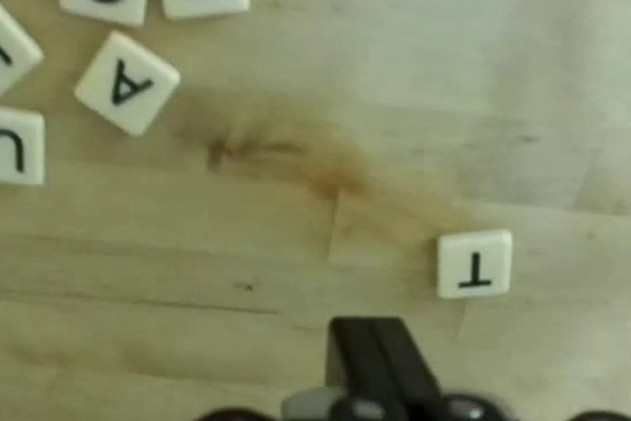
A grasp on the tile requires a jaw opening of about 2cm.
